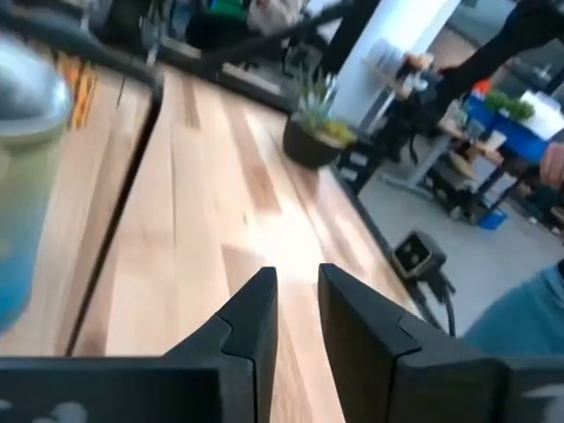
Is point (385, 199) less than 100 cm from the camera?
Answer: no
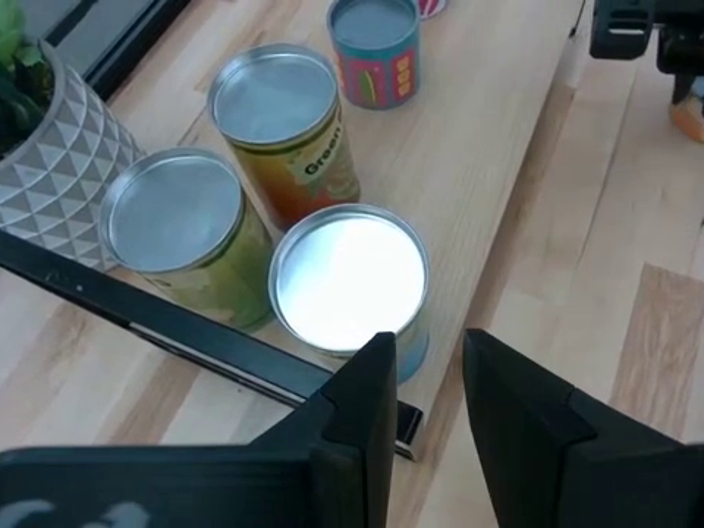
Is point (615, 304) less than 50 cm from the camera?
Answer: yes
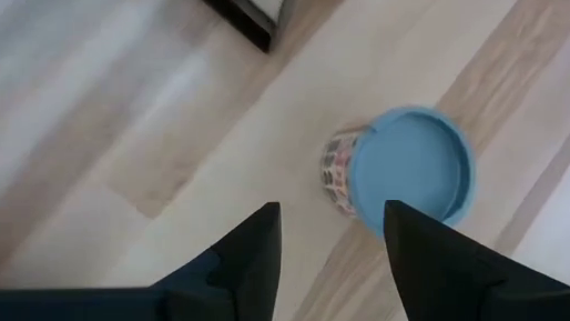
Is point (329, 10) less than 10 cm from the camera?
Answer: no
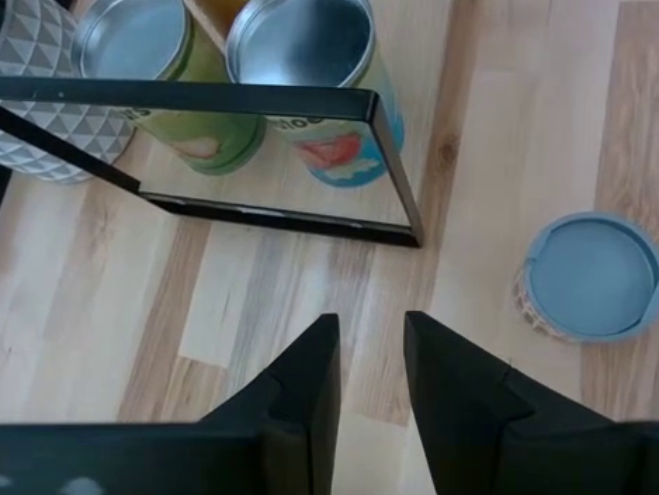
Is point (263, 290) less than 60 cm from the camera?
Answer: yes
